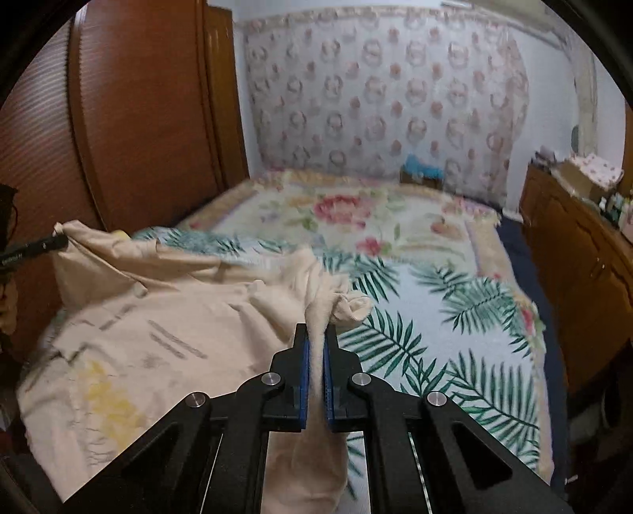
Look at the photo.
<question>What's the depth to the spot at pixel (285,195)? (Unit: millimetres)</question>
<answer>Its depth is about 1118 millimetres.</answer>
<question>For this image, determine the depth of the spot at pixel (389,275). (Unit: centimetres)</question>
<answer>Depth: 30.1 centimetres.</answer>
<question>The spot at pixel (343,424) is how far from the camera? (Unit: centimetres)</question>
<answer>It's about 6.2 centimetres away.</answer>
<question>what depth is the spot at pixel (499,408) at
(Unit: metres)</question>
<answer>Maybe 0.155 metres.</answer>
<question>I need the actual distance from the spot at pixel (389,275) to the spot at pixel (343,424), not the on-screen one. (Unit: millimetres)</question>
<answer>roughly 257 millimetres</answer>
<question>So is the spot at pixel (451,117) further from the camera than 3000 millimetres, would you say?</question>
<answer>no</answer>
